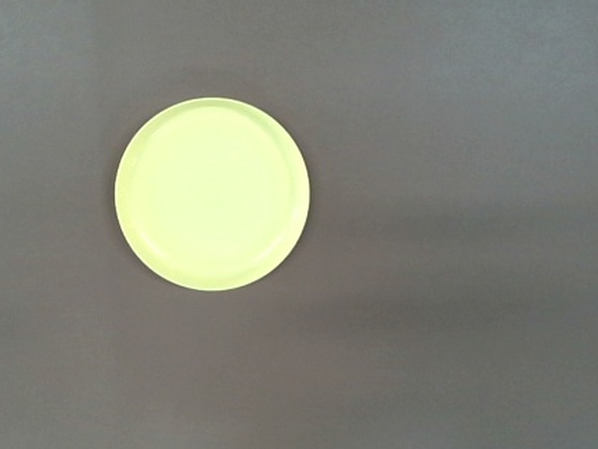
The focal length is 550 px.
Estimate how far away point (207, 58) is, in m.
0.502
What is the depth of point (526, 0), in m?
0.494
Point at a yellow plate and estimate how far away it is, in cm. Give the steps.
Position in the image: (211, 176)
Opposite edges: (115, 194), (308, 194)
Apparent size = 308 - 115 = 193 px
Actual size ≈ 18.5 cm
Distance = focal length × actual size / apparent size = 550 × 18.5 / 193 = 52.7 cm
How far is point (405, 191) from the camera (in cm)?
54.4
